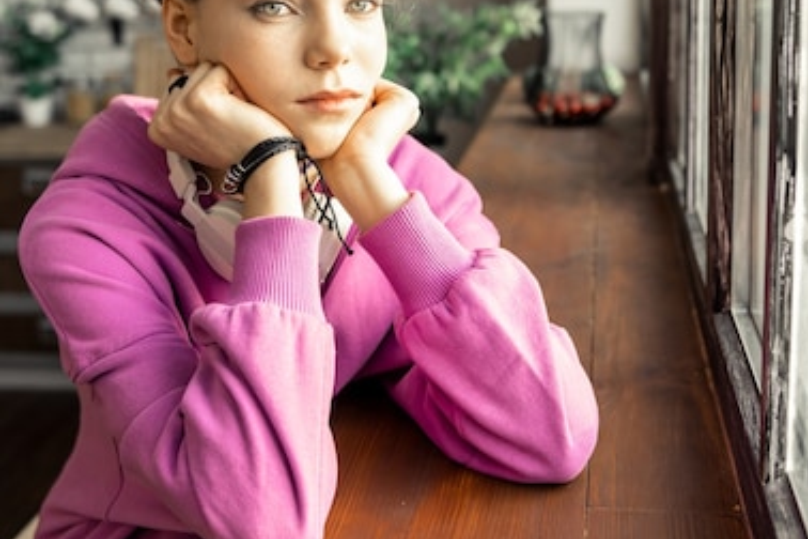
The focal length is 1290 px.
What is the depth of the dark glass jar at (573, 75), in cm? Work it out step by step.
Opposite edges: (573, 11), (573, 125)
True size ≈ 26.2 cm
Size in the image = 125 − 11 = 114 px
Depth = focal length × true size / size in the image = 1290 × 26.2 / 114 = 296.5 cm
